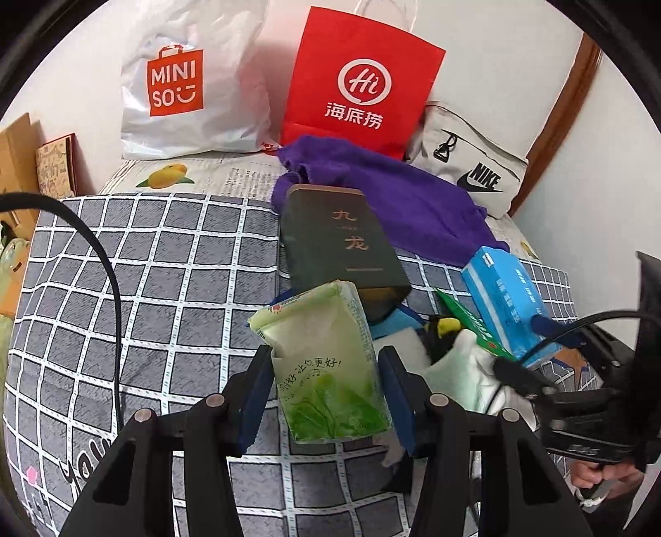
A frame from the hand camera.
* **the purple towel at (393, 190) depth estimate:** 39.1 cm
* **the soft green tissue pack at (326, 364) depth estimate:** 10.5 cm
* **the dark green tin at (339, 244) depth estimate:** 18.6 cm
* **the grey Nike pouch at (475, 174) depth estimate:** 41.9 cm
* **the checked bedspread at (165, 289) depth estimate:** 18.9 cm
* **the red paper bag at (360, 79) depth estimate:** 30.0 cm
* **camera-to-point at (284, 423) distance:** 15.0 cm
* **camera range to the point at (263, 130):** 35.7 cm
